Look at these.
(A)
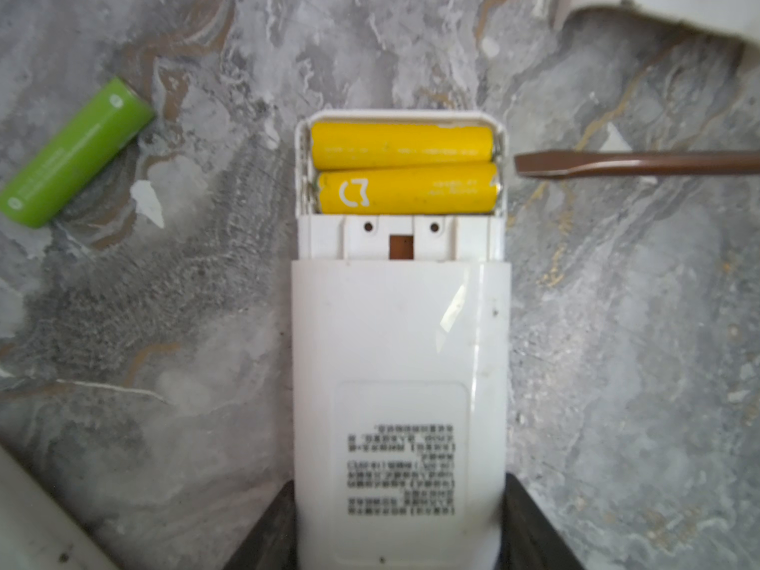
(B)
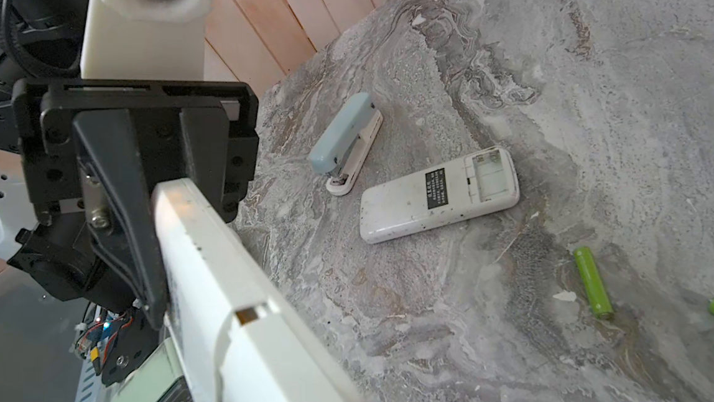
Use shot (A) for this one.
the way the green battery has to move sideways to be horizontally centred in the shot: right.
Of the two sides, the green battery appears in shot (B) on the right.
